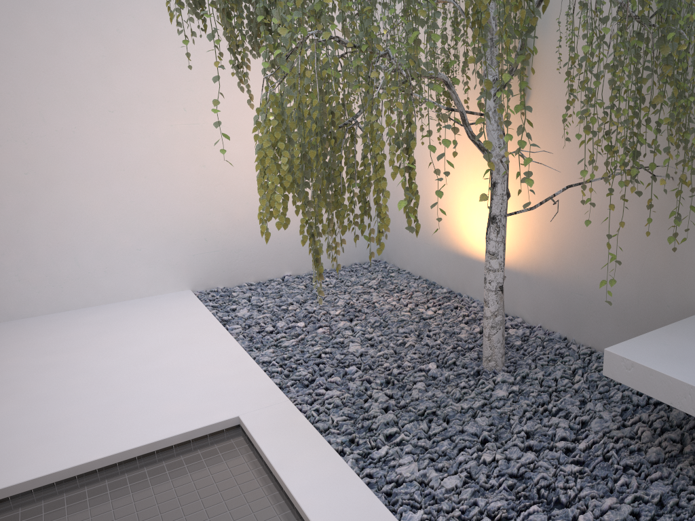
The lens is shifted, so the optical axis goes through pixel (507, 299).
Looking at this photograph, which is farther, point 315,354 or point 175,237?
point 175,237

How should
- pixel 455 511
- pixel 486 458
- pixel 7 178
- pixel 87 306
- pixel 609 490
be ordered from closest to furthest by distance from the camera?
1. pixel 455 511
2. pixel 609 490
3. pixel 486 458
4. pixel 7 178
5. pixel 87 306

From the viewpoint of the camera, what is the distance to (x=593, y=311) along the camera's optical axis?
3.02 meters

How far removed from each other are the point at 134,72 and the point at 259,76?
75 centimetres

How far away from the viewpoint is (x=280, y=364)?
9.55ft

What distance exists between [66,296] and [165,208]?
2.61 feet

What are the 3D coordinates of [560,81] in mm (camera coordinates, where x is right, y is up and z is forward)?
(246, 1100, 2886)

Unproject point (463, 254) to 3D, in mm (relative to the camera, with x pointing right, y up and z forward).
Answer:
(-313, 303, 3902)

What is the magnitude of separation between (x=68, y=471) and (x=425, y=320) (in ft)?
6.09

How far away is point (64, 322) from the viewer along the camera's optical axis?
345 cm

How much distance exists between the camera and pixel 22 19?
3185 millimetres

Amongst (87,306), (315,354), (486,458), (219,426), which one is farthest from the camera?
(87,306)

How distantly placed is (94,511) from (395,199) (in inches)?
120

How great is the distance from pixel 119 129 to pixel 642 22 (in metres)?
3.40

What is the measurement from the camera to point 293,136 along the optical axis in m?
1.56

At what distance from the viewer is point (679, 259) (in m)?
2.53

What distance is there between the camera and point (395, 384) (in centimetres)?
270

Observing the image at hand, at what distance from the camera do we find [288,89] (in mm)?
1485

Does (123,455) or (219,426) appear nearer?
(123,455)

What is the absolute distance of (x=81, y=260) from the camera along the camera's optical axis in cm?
363

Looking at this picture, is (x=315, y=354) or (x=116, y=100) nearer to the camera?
(x=315, y=354)

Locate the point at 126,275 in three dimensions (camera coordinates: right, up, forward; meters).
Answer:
(-2.55, 0.16, 3.81)

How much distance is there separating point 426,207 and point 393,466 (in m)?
2.45
